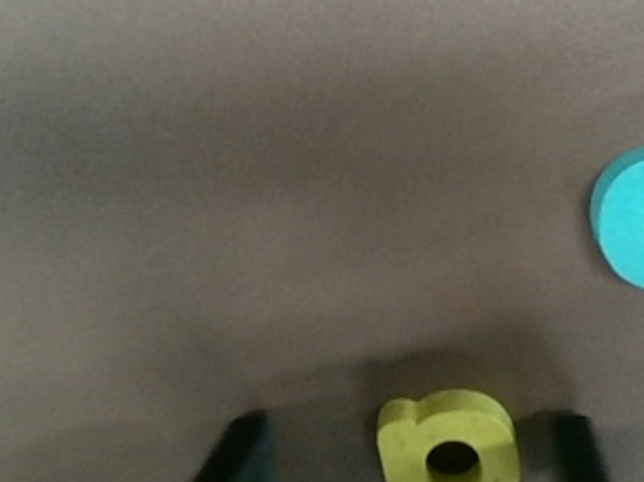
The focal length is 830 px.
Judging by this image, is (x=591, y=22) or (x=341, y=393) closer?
(x=591, y=22)

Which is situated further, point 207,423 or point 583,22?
point 207,423

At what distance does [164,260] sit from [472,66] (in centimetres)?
6.3

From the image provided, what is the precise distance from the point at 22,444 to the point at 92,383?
0.019 metres

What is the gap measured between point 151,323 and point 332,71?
5.7 cm

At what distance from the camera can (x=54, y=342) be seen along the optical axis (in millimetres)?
160

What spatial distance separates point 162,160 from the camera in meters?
0.145

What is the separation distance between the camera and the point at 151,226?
0.150 m

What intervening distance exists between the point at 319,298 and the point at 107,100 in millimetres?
49

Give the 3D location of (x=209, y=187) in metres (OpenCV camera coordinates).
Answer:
(-0.019, -0.009, 0.146)

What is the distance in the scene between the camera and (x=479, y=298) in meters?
0.148

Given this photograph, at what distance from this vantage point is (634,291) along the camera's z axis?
144 millimetres

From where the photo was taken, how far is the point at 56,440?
167 millimetres

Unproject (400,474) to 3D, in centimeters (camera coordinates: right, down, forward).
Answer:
(1.5, 4.2, 15.4)

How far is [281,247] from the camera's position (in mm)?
148

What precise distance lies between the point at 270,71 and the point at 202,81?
0.011 m

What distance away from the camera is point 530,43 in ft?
0.428

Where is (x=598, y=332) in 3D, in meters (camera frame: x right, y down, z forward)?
(0.050, 0.017, 0.147)

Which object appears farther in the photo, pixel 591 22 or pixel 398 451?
pixel 398 451

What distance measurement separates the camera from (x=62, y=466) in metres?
0.169

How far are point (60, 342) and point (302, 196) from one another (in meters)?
0.052
